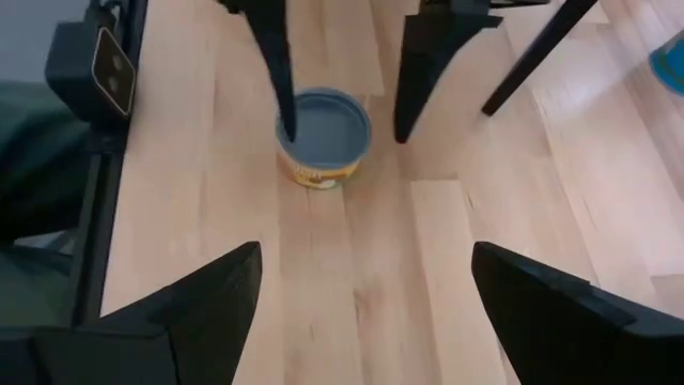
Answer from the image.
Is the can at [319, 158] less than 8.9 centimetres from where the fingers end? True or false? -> False
